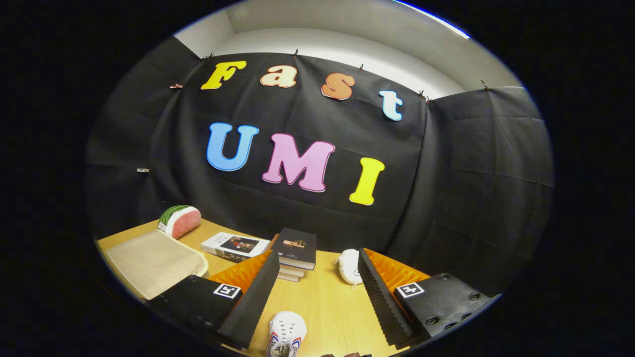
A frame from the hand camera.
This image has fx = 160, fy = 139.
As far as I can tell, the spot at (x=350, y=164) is 93.1 centimeters from the camera.
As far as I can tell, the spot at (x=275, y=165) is 87.3 centimeters from the camera.
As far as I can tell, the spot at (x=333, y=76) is 87.6 centimeters from the camera.
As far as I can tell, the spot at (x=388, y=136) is 95.4 centimeters from the camera.
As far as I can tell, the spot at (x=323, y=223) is 93.2 centimeters from the camera.
